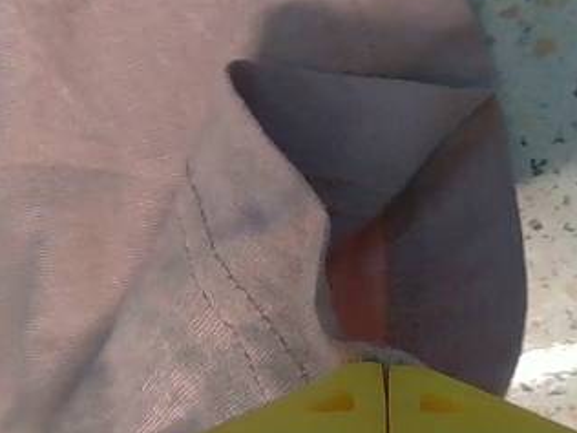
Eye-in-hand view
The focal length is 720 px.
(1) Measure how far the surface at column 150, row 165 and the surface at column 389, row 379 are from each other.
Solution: From the surface at column 150, row 165 to the surface at column 389, row 379 it is 0.088 m.
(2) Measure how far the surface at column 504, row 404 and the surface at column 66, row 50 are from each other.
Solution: From the surface at column 504, row 404 to the surface at column 66, row 50 it is 0.120 m.
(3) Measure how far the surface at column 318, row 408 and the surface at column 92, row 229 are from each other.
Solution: From the surface at column 318, row 408 to the surface at column 92, row 229 it is 0.099 m.
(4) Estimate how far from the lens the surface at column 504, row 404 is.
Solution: The range from the camera to the surface at column 504, row 404 is 0.079 m.
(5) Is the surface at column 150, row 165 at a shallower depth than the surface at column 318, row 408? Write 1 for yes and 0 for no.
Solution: 0
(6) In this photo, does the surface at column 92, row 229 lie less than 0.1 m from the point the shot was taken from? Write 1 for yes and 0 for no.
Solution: 0
